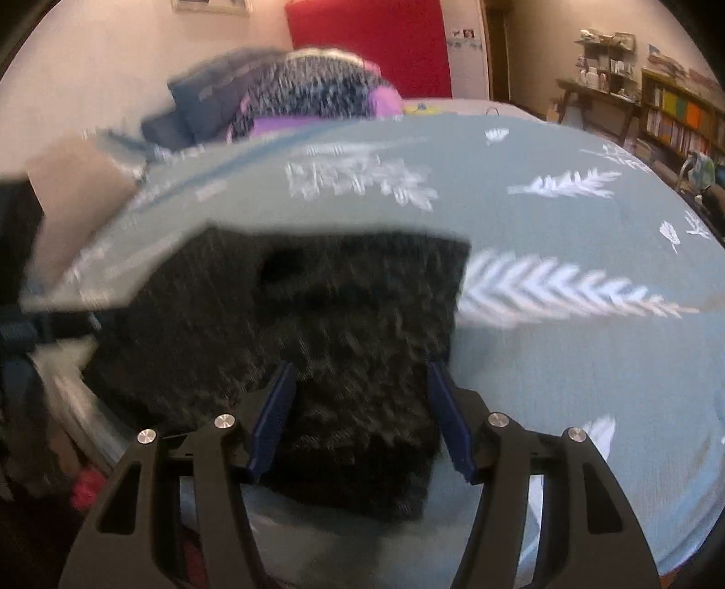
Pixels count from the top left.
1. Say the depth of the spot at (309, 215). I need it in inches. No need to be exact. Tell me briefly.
The camera is separated from the spot at (309, 215) by 14 in.
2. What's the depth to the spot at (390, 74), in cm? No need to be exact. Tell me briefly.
The camera is separated from the spot at (390, 74) by 242 cm.
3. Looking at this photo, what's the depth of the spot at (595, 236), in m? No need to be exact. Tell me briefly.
The spot at (595, 236) is at a depth of 0.25 m.
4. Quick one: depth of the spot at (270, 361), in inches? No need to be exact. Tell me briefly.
Seen from the camera, the spot at (270, 361) lies at a depth of 5 in.
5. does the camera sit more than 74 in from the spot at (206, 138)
nope
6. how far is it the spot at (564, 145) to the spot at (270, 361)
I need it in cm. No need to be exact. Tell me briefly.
The 3D distance between the spot at (564, 145) and the spot at (270, 361) comes to 69 cm.
